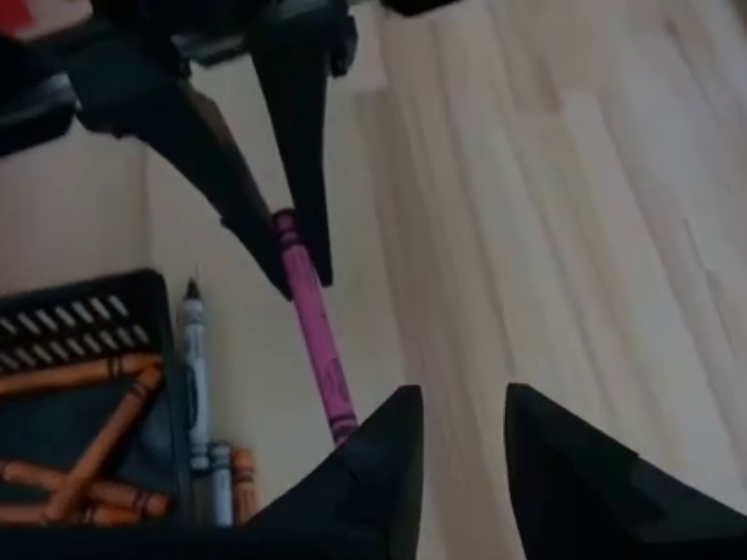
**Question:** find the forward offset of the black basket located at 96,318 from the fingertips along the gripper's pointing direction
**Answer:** about 119 mm

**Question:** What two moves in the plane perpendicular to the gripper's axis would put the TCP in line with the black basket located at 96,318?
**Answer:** left: 138 mm / down: 28 mm

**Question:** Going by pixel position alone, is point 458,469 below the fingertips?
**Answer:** yes

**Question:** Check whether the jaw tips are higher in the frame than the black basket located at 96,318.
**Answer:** no

